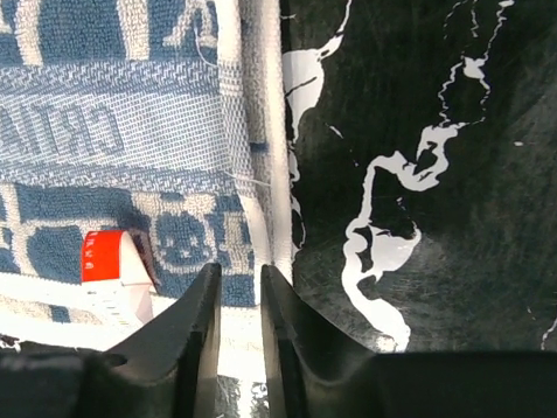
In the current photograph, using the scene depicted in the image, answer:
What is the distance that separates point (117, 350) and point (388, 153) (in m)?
0.095

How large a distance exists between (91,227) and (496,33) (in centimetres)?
14.2

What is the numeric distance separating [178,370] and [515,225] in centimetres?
11.2

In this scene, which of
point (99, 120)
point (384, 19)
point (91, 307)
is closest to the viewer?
point (384, 19)

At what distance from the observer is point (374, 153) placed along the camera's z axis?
139 mm

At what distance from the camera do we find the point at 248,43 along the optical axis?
0.406 ft

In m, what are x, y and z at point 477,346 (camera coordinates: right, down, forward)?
(0.067, 0.047, 0.159)

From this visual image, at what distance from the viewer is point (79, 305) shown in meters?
0.189

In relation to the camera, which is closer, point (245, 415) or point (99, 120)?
point (99, 120)

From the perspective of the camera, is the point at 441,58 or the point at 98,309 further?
the point at 98,309

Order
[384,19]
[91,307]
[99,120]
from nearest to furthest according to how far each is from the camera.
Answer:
1. [384,19]
2. [99,120]
3. [91,307]

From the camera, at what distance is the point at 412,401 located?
1.29 inches

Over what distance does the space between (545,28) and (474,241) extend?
6.1cm

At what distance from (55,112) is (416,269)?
0.130m

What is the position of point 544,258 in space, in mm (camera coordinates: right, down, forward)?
(78, 15, 140)

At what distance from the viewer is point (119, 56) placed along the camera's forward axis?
13.4cm

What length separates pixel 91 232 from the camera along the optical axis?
0.499 ft

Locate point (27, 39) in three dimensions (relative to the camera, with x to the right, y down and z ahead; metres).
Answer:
(-0.080, -0.054, 0.140)

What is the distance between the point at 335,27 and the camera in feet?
0.417

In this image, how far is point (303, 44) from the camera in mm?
131

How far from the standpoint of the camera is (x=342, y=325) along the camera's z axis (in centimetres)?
17.1

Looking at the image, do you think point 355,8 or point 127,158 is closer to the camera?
point 355,8

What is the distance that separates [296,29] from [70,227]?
0.108 m
